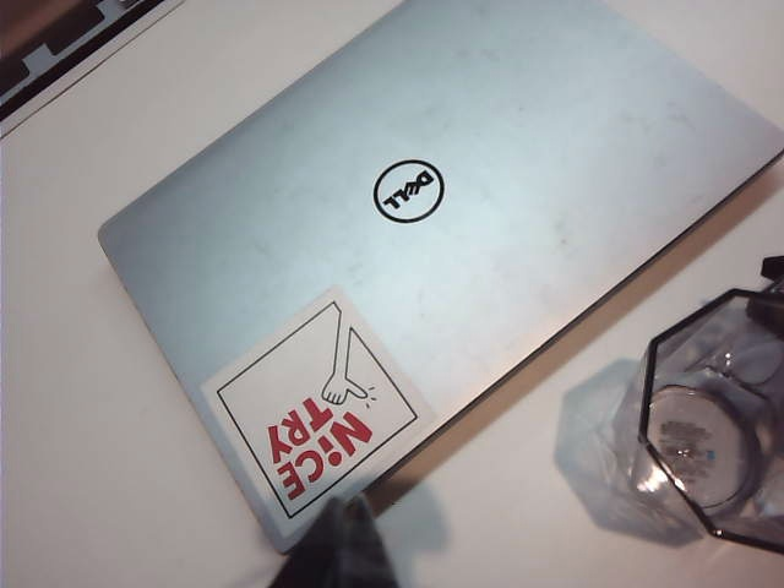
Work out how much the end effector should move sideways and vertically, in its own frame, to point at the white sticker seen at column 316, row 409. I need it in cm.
Left: 4 cm, then down: 11 cm
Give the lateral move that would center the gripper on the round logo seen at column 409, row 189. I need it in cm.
Right: 1 cm
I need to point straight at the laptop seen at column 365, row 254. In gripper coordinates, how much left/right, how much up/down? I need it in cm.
Left: 1 cm, then down: 5 cm
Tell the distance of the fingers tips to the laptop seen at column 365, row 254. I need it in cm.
22 cm
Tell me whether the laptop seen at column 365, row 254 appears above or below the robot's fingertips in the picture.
Above
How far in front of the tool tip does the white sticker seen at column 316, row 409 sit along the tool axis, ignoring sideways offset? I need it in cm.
15 cm
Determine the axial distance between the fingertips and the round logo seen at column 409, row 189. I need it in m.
0.24 m
